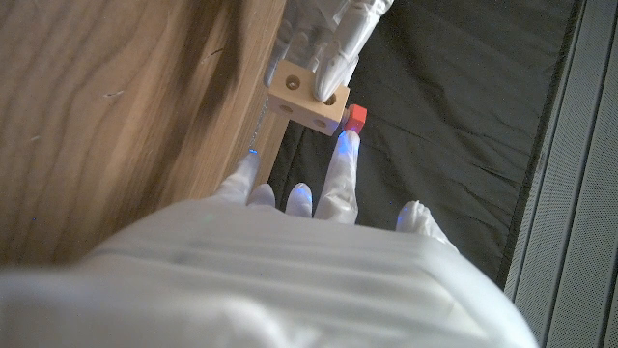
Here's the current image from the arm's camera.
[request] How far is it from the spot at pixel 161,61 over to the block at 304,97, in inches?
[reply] About 4in
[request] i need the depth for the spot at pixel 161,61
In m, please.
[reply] About 0.16m
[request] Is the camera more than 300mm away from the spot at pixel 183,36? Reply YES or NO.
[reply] NO
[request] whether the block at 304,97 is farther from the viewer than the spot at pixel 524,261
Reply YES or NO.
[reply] NO
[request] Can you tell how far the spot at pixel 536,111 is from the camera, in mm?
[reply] About 736mm
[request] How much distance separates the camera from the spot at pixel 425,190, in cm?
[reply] About 69cm
